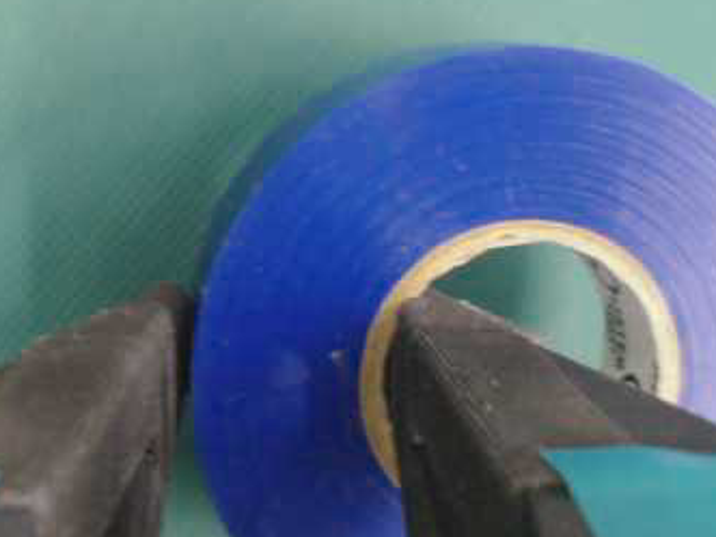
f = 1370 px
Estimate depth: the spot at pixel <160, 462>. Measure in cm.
14.2 cm
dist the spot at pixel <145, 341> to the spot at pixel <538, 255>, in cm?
7.8 cm
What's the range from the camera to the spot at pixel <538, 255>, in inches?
7.8 in
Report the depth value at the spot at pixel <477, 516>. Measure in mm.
107 mm
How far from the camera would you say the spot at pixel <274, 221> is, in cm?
14.4 cm
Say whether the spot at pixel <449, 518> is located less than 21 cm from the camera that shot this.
yes
